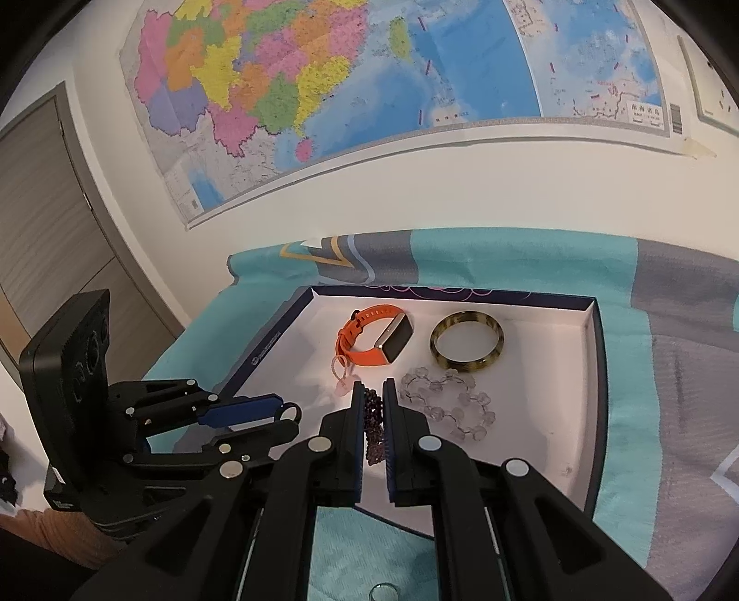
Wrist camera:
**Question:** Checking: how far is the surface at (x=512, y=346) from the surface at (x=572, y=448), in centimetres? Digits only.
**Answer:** 9.5

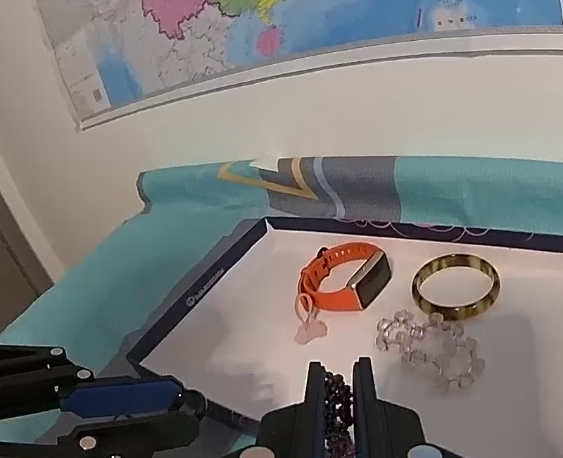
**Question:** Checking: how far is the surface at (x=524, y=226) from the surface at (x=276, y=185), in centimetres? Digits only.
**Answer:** 27.2

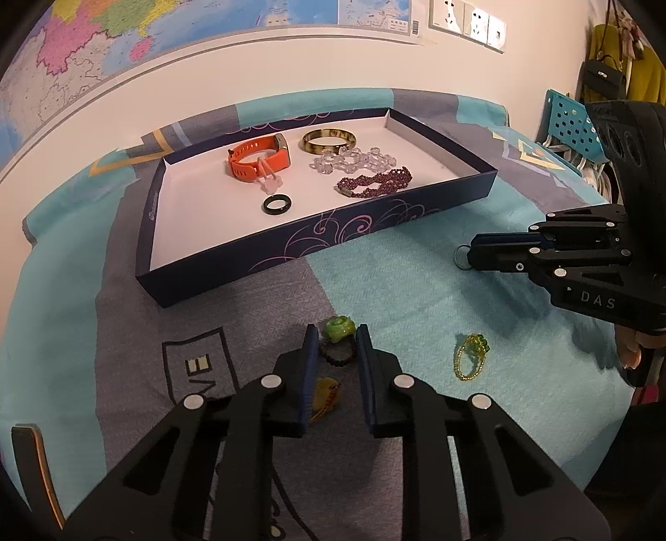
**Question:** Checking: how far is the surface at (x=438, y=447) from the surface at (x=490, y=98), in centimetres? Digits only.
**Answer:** 69.3

